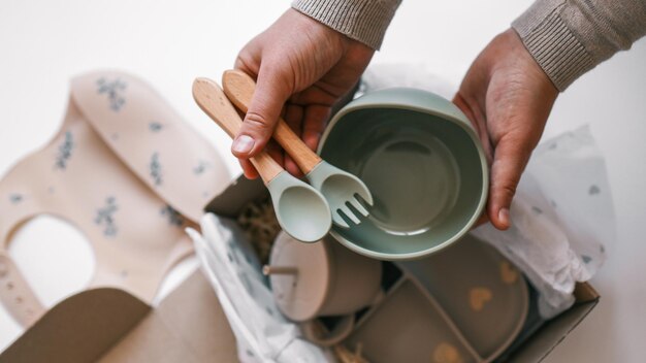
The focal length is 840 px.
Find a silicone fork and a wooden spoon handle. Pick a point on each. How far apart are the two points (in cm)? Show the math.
Silicone fork: pixel (307, 159), depth ≈ 53.2 cm
Wooden spoon handle: pixel (230, 122), depth ≈ 53.4 cm
Gap across the image ≈ 5.4 cm
Depth gap = 53.4 − 53.2 = 0.2 cm
Distance = √(gap across the image² + depth gap²) = √(5.4² + 0.2²) = 5.4 cm
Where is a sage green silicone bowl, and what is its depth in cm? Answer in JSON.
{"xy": [408, 171], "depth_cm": 61.7}
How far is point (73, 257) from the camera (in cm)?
75.3
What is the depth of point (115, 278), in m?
0.74
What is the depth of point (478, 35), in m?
0.75
